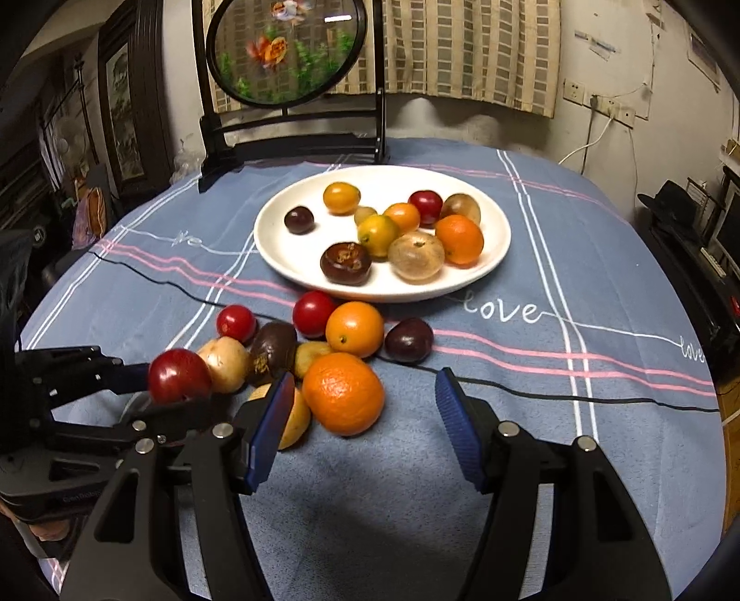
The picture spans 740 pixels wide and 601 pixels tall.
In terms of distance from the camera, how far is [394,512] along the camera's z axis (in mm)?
115

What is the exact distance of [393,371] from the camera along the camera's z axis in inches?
6.98

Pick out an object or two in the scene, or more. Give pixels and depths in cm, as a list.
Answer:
- orange (344, 393): 13.1 cm

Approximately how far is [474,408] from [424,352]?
0.283 ft

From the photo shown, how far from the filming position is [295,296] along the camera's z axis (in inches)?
9.09

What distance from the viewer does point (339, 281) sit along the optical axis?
219 millimetres

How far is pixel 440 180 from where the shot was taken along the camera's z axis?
0.33m

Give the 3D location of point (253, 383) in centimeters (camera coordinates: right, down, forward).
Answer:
(-6.5, 4.7, 15.0)

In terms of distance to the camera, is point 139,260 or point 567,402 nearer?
point 567,402

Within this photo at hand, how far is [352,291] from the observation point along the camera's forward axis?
7.23 inches

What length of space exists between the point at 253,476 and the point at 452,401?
0.07 m

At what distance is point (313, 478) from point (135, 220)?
0.51m

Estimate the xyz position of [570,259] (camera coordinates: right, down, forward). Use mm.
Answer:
(213, -44, 239)

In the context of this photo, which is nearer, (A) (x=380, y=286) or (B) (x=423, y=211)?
(A) (x=380, y=286)

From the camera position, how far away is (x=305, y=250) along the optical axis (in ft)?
0.88

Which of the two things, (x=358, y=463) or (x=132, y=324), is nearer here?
(x=358, y=463)

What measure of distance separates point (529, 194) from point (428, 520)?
0.40 meters

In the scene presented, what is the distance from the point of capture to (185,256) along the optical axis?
0.28 metres
